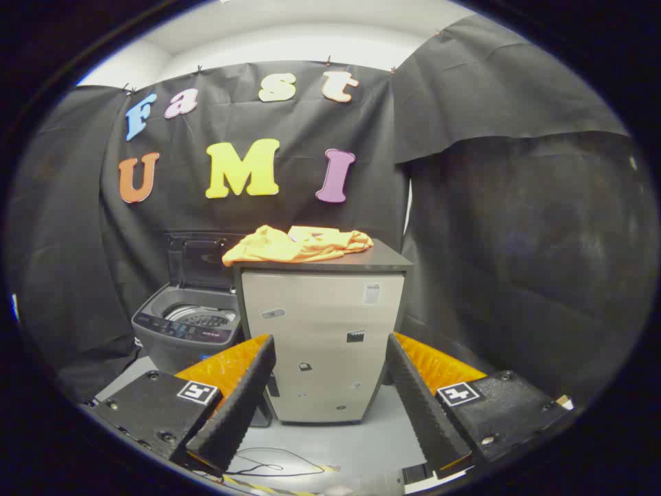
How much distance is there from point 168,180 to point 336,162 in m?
0.877

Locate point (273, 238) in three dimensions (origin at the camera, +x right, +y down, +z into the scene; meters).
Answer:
(-0.144, -0.028, 0.558)

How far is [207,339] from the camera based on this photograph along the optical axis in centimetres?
48.1

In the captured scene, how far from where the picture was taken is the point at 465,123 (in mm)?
506

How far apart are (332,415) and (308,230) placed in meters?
0.824

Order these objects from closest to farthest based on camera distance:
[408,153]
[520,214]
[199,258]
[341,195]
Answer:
[520,214] < [199,258] < [408,153] < [341,195]

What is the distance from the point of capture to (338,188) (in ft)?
3.597

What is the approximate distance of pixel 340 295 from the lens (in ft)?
1.585

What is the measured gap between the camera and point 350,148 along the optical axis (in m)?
1.044

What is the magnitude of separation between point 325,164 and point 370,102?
1.644 feet

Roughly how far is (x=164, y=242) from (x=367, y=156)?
1185 millimetres

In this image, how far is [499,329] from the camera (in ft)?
1.784

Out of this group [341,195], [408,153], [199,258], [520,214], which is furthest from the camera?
[341,195]

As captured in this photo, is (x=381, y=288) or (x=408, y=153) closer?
(x=381, y=288)

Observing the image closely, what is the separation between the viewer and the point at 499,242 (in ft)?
1.802

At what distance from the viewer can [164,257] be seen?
97.9 centimetres

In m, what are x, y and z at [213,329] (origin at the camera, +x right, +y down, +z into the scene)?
(-0.332, 0.259, 0.535)

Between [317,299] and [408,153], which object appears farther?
[408,153]

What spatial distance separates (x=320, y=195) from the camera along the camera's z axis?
1087 mm

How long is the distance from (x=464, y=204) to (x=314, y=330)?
0.680 meters

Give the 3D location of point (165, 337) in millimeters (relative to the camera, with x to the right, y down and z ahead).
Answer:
(-450, 269, 443)

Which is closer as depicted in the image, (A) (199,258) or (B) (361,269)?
(B) (361,269)

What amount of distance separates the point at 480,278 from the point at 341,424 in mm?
901
